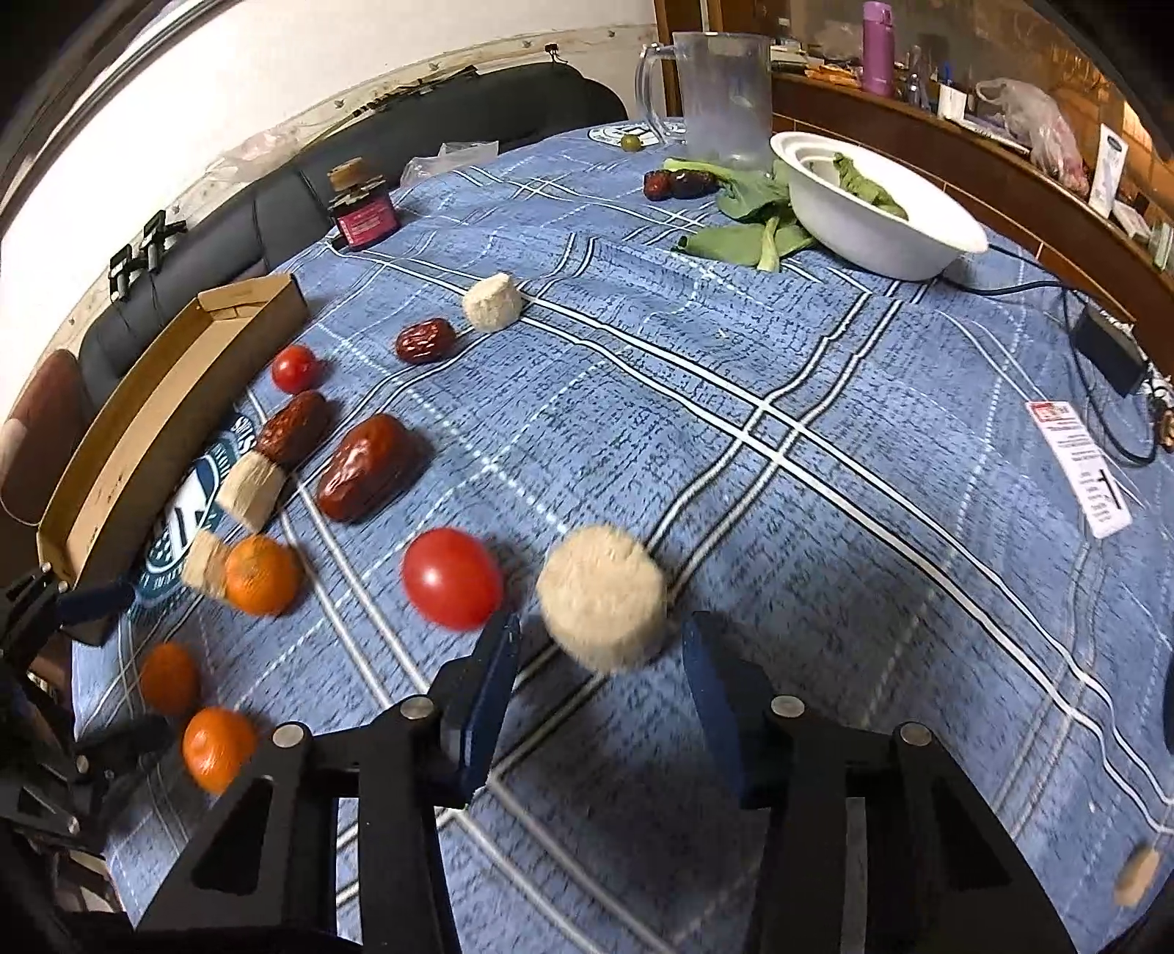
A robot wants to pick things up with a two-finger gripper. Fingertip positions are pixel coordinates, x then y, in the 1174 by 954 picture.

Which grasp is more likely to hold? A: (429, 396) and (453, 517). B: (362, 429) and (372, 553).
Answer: B

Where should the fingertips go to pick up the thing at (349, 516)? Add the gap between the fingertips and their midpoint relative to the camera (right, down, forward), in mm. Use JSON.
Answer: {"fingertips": [[391, 412], [430, 510]], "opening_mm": 62, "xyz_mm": [-76, -20, 168]}

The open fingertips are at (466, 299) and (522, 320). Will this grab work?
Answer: Yes

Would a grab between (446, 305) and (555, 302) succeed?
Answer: Yes

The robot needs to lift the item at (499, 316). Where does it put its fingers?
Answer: [[452, 316], [539, 299]]

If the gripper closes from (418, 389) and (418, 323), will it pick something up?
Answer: Yes

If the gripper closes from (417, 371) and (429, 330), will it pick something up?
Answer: Yes

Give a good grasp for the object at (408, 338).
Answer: [[384, 365], [474, 335]]

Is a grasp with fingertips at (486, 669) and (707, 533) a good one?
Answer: Yes

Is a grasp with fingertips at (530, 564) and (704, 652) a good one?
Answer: Yes

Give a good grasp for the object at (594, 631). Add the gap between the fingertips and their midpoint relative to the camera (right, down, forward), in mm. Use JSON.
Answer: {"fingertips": [[519, 643], [694, 578]], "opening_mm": 53, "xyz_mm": [2, 30, 125]}

